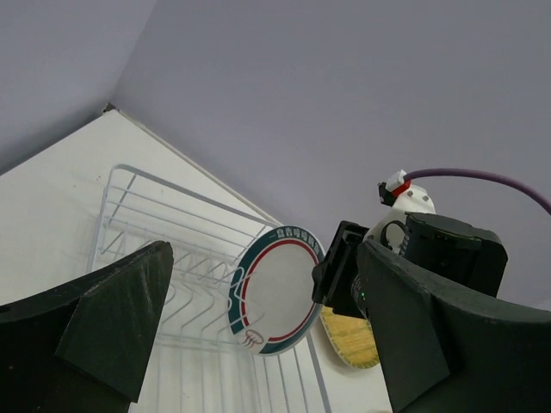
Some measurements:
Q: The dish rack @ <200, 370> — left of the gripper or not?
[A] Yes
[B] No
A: A
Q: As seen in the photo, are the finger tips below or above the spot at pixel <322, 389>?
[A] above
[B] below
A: A
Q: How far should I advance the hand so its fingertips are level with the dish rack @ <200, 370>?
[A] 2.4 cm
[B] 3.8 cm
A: B
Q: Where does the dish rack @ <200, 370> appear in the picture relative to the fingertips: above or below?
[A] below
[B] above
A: A
